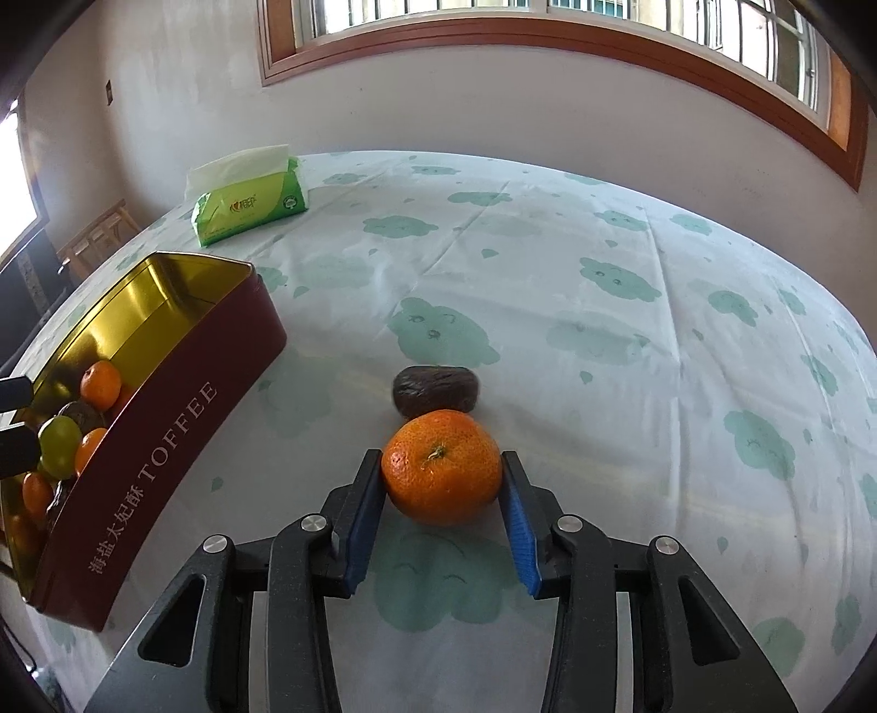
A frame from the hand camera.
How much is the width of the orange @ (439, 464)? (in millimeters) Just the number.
37
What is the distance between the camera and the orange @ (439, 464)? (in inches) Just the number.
3.8
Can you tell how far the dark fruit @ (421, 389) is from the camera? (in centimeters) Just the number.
13.7
